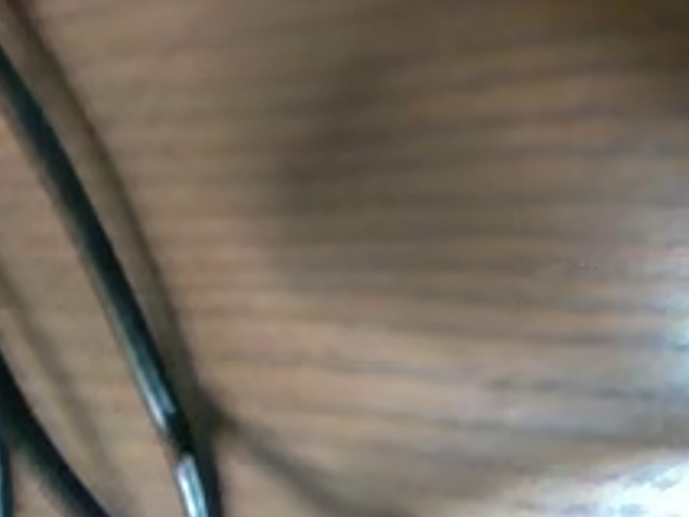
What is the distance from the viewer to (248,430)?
0.444 ft

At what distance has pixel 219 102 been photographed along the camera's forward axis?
123 millimetres

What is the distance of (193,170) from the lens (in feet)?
0.420

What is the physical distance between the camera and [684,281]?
95mm

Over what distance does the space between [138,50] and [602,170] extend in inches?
2.35

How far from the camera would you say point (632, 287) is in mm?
98

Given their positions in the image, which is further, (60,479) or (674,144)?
(60,479)

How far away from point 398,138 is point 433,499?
0.042m

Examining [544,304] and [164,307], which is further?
[164,307]

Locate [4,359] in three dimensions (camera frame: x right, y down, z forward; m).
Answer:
(-0.052, 0.016, 0.164)

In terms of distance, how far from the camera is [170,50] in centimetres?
12.5

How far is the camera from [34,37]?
138 mm

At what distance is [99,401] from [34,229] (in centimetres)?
2.6

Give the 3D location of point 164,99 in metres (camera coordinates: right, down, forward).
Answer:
(-0.021, -0.019, 0.128)

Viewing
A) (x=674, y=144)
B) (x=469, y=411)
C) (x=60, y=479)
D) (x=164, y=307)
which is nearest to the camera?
(x=674, y=144)

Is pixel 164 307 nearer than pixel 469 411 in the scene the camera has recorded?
No

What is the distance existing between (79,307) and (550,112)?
0.079 meters

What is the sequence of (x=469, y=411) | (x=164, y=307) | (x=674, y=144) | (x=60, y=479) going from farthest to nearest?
1. (x=60, y=479)
2. (x=164, y=307)
3. (x=469, y=411)
4. (x=674, y=144)

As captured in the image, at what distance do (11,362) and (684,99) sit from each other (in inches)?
4.41

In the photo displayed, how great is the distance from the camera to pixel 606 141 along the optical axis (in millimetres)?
96

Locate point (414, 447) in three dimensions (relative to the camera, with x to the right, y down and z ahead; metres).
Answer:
(0.008, 0.022, 0.120)

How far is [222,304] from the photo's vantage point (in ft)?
0.432
